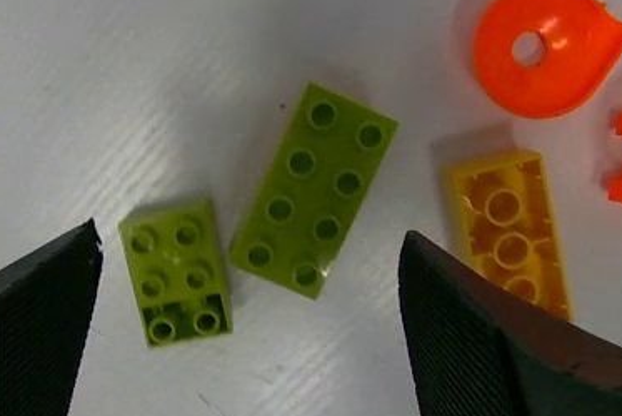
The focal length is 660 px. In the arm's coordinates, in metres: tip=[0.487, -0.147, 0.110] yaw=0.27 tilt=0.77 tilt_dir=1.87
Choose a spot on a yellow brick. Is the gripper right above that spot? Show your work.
Yellow brick: pixel (511, 233)
Going straight down, the gripper lands at: (257, 200)
Error right in the picture ≈ 0.087 m
Error up in the picture ≈ -0.013 m
Picture right, in the arm's axes = (cos(yaw), sin(yaw)) = (cos(0.27), sin(0.27)) = (0.964, 0.267)
Picture up, in the arm's axes = (-sin(yaw), cos(yaw)) = (-0.267, 0.964)
Move = error right * picture right + error up * picture up = 0.087 * (0.964, 0.267) + (-0.013) * (-0.267, 0.964) = (0.087, 0.011) m
New position = tip + move = (0.487, -0.147) + (0.087, 0.011) = (0.574, -0.136) m
Distance to move = sqrt(0.087^2 + 0.011^2) = 0.088 m
Lined up (within 0.02 m)? 0.088 >= 0.02, so no
